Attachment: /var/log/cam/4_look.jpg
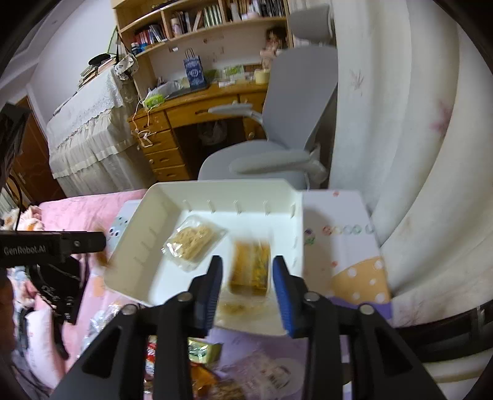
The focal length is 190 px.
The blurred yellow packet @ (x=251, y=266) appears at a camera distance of 11.3 cm.
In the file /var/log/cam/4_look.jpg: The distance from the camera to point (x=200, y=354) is 21.1 cm.
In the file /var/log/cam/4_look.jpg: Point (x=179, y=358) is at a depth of 4.6 cm.
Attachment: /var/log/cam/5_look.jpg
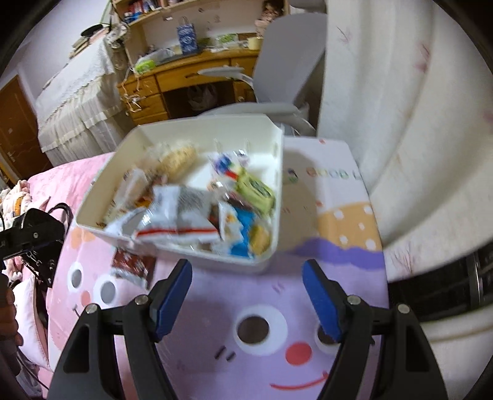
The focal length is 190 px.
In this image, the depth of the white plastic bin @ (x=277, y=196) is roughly 19.3 cm.
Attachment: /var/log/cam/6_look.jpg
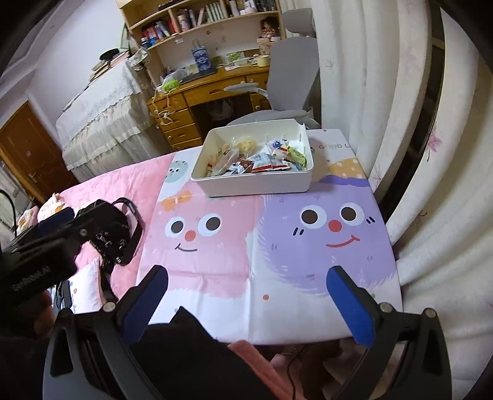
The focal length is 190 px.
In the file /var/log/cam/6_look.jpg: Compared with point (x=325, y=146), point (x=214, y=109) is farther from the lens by 104.9 cm.
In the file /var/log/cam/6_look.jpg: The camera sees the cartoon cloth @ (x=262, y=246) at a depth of 42.1 cm.
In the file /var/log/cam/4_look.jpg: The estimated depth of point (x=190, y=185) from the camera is 36.2 cm.
